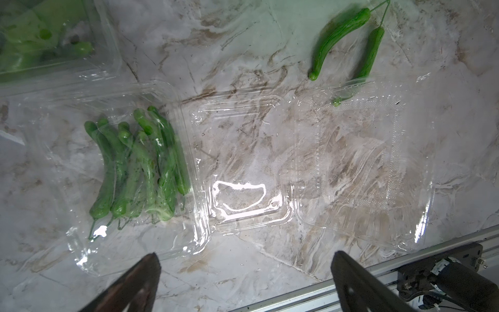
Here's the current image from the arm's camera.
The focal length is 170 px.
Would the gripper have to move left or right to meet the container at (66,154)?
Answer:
Left
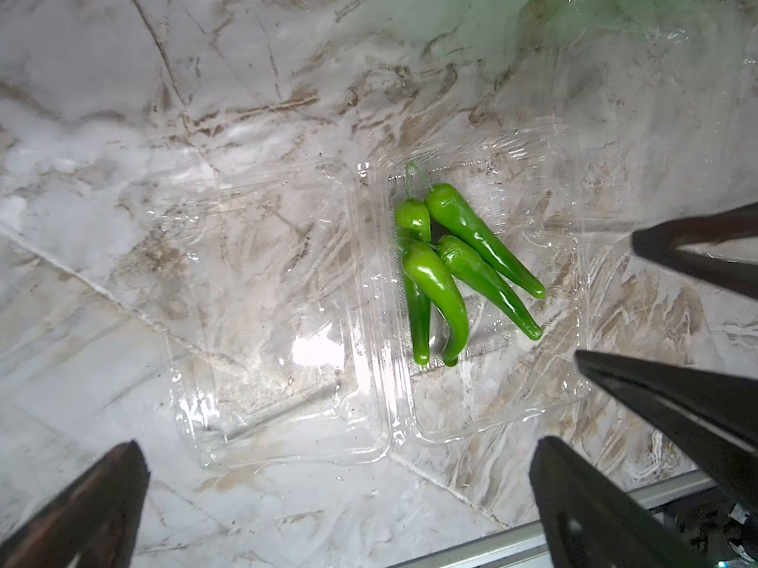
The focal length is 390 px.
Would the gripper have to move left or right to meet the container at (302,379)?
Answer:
Left
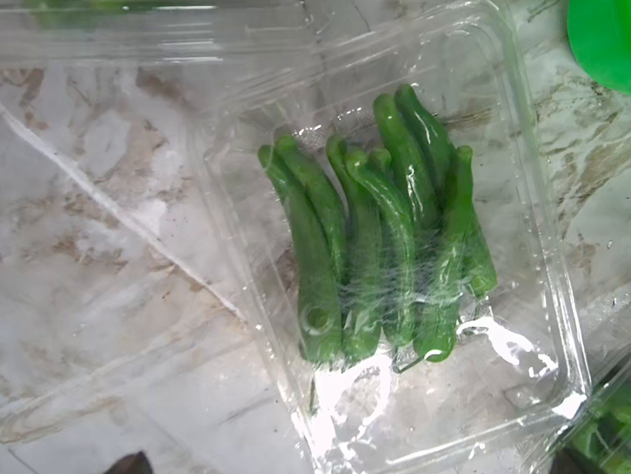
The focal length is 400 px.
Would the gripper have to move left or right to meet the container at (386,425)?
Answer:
Right
